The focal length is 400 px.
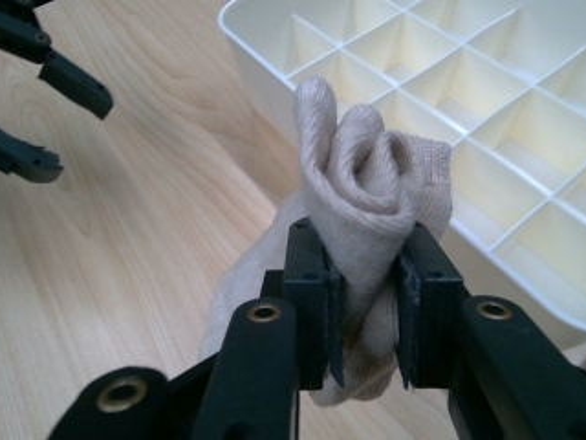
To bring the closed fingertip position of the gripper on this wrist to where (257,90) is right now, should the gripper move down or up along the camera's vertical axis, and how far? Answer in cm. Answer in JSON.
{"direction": "up", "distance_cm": 10.0}

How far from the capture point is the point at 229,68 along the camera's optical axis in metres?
0.358

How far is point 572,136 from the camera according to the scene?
237 mm

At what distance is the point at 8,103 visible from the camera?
1.212 feet

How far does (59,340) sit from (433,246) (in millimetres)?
244

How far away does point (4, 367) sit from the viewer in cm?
24.2

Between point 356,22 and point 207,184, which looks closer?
point 207,184

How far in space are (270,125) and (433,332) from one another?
26.1 cm

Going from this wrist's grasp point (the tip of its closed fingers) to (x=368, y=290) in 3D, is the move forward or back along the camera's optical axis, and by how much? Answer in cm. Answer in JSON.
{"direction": "back", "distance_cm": 2.7}

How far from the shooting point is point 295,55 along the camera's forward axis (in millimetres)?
330

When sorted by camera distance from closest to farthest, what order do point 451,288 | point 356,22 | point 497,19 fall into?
point 451,288 → point 497,19 → point 356,22

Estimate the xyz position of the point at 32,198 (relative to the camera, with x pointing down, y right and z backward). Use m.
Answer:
(-0.016, -0.194, -0.307)

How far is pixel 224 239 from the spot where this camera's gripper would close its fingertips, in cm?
16.8

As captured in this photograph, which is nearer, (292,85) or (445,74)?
(292,85)

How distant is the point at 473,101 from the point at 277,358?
0.952 ft

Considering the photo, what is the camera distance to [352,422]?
20.1 centimetres

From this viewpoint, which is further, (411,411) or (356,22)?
(356,22)

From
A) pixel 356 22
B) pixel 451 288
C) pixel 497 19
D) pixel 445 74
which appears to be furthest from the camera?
pixel 356 22

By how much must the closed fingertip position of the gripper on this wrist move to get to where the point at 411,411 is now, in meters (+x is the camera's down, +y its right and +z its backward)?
(0.090, 0.044, -0.088)

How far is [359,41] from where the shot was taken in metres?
0.293

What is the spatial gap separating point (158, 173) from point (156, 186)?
12 mm

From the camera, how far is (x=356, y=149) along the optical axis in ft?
0.273

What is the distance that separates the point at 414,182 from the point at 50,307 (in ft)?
0.835

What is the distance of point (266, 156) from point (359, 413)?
18.4cm

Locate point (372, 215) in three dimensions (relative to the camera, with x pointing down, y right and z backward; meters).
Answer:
(-0.001, 0.016, -0.077)

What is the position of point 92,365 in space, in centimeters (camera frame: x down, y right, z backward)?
(8.4, -11.5, -23.5)

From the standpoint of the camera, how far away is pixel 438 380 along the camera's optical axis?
7.5 centimetres
